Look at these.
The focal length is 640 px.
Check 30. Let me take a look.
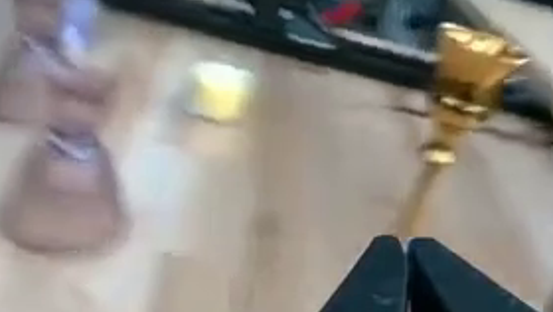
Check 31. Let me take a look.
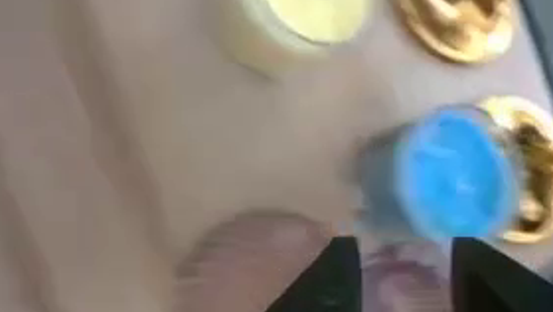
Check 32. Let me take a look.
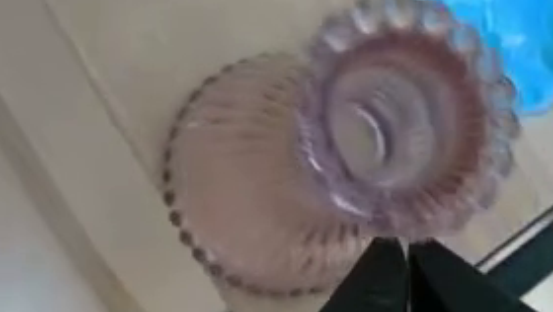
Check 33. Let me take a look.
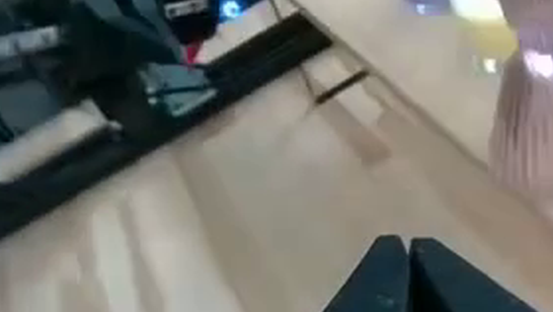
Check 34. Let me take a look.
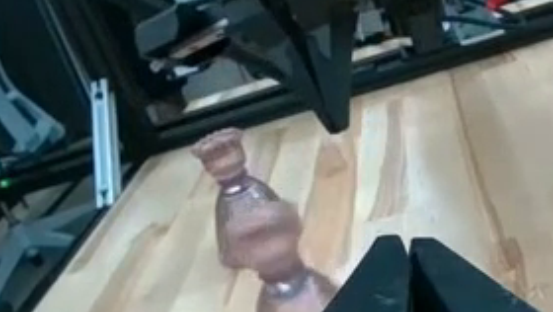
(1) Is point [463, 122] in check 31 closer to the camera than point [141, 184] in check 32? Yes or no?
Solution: yes
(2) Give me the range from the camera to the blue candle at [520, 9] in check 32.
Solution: 170 mm
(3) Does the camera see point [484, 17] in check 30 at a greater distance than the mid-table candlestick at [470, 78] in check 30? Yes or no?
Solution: yes
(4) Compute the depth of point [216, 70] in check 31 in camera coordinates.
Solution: 239 mm
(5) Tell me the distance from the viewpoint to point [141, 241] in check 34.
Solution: 593 mm
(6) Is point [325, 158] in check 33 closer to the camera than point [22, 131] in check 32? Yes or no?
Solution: no
